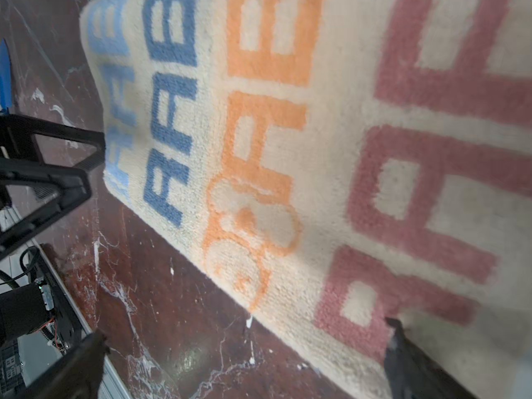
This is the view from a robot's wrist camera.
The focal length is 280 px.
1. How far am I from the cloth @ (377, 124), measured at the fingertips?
8.1 centimetres.
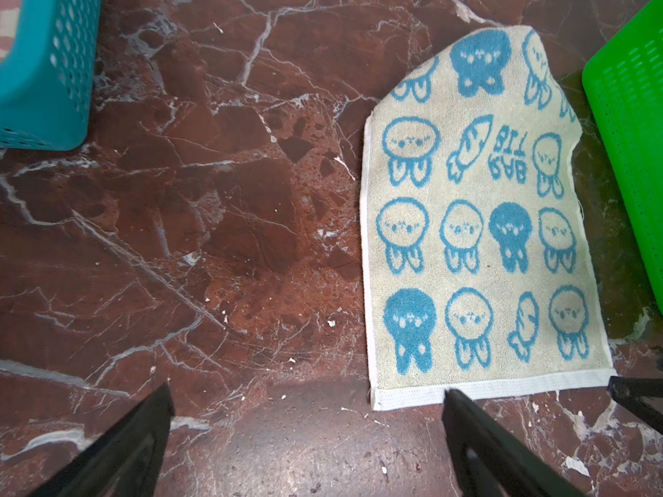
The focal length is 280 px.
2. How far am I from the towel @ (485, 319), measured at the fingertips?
23.9 centimetres.
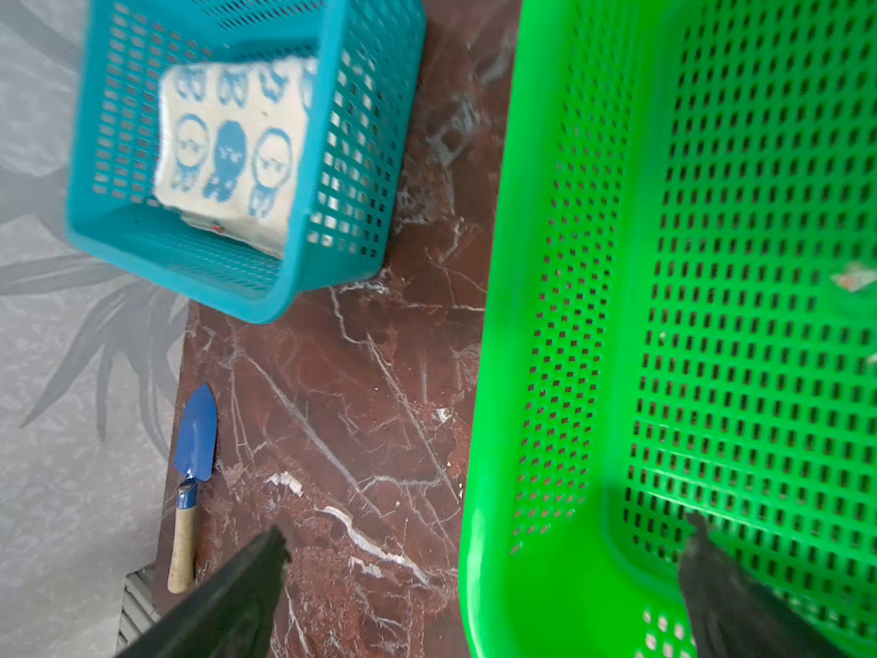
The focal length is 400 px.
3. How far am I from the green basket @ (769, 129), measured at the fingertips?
22.3 centimetres.
